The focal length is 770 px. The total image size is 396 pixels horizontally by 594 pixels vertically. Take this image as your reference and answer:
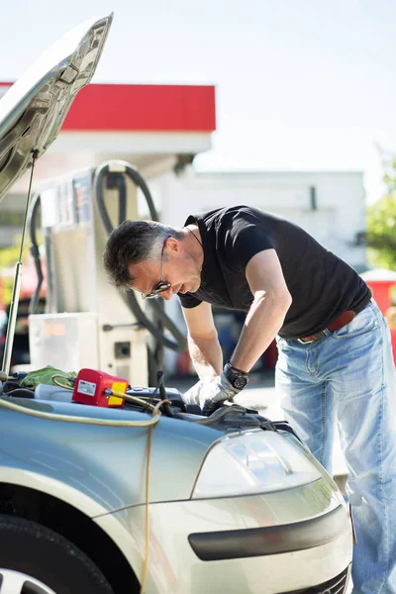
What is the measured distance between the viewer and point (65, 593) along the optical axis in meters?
2.14

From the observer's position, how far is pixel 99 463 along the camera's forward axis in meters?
2.16

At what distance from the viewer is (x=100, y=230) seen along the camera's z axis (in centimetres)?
596

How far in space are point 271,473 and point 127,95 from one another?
392 inches

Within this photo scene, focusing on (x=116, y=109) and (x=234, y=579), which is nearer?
(x=234, y=579)

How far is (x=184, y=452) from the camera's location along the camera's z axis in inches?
86.7

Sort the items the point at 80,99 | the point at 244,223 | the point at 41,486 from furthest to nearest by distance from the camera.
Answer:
the point at 80,99 → the point at 244,223 → the point at 41,486

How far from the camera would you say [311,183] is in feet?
60.8

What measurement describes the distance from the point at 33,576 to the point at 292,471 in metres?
0.83

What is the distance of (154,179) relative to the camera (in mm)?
15242

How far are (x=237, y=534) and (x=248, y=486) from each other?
0.46 feet

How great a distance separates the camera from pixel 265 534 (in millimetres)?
2205

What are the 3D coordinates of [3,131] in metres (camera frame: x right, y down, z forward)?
(-0.61, -0.52, 2.43)

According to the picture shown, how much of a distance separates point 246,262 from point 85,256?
349 cm

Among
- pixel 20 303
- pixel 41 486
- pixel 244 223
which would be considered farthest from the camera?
pixel 20 303

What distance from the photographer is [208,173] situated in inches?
677

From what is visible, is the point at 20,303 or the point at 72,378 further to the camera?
the point at 20,303

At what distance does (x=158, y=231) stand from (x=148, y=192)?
320cm

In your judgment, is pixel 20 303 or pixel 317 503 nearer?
pixel 317 503

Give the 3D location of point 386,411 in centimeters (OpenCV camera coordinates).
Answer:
(80, 48, 327)

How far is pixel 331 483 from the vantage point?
8.54 ft

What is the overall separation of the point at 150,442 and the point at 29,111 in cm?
129

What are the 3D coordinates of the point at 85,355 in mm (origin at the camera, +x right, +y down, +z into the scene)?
(-849, 445, 5852)
